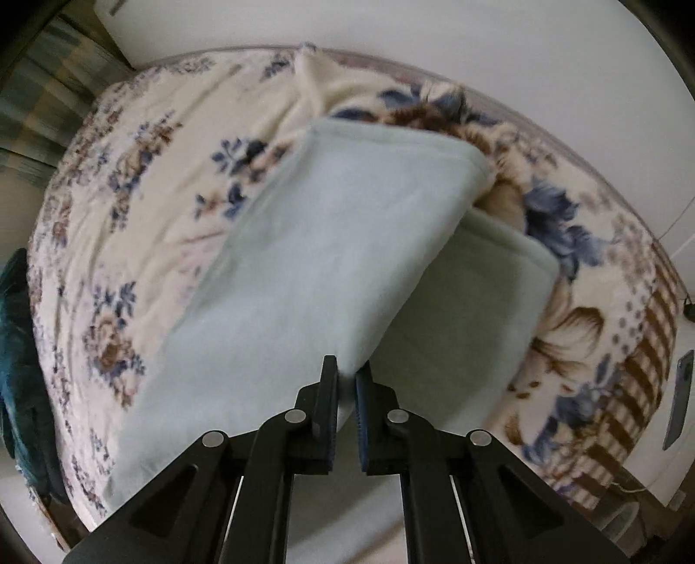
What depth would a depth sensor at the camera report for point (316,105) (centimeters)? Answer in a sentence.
From the lens, point (316,105) is about 23.9 cm away.
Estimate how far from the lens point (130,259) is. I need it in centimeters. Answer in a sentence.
Point (130,259) has a depth from the camera of 24.5 cm.
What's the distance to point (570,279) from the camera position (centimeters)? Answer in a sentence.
Judging by eye, point (570,279) is 18.4 cm from the camera.
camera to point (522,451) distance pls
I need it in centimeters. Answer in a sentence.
The photo places point (522,451) at a depth of 17.1 cm.
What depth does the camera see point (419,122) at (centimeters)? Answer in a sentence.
The distance from the camera to point (419,122) is 21.5 cm.
